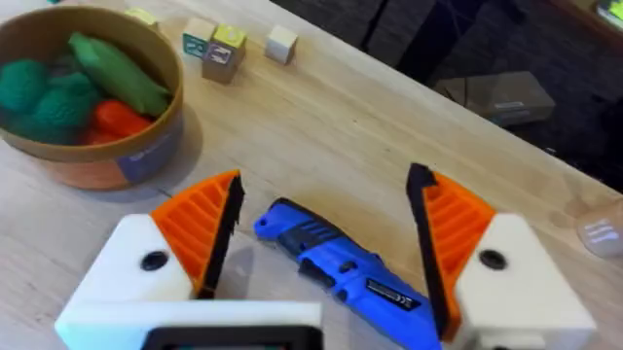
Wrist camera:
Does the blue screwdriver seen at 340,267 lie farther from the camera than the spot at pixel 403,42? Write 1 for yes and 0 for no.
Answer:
0
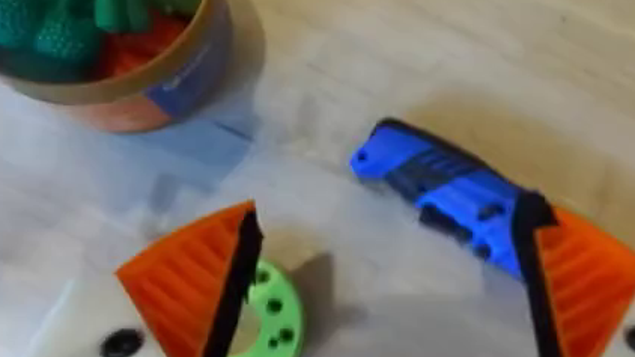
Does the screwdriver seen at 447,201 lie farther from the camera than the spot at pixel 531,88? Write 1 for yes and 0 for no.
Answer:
0
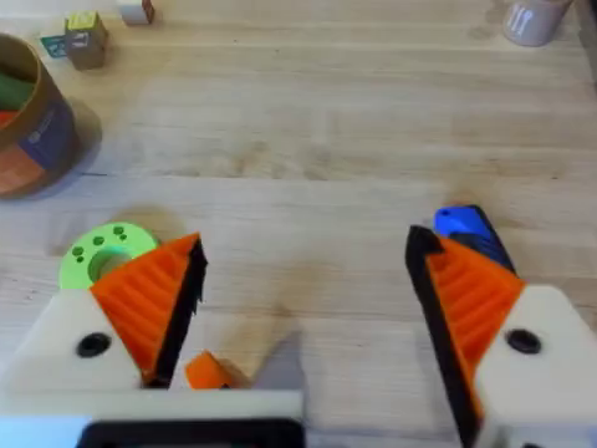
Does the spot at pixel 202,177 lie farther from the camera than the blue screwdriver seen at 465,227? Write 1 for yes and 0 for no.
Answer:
1
